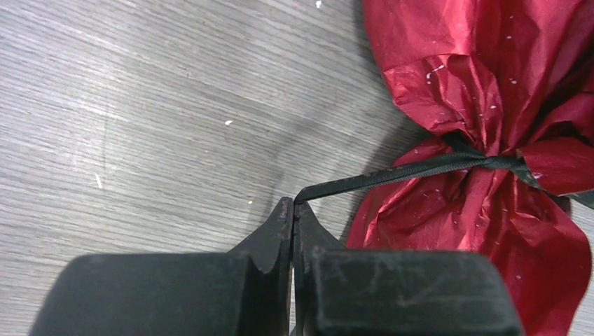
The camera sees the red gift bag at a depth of 12.7 centimetres.
